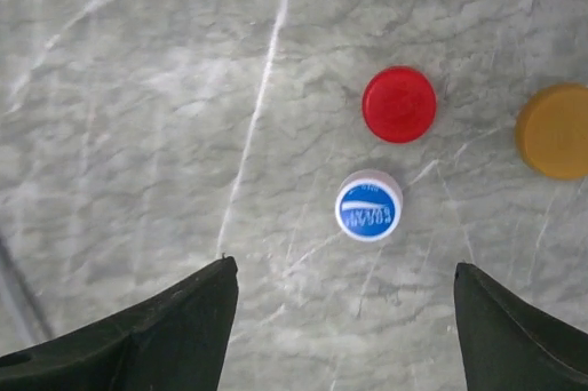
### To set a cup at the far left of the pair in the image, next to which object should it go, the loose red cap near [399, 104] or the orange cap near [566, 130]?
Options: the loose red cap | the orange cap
the loose red cap

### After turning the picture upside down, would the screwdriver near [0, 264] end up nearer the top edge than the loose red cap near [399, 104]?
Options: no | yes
yes

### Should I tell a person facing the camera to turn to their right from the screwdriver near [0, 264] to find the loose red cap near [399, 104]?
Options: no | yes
no

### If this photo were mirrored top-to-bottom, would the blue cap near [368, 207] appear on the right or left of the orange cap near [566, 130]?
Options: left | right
left

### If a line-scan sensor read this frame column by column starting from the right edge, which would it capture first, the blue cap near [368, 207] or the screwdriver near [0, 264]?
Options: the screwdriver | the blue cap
the blue cap

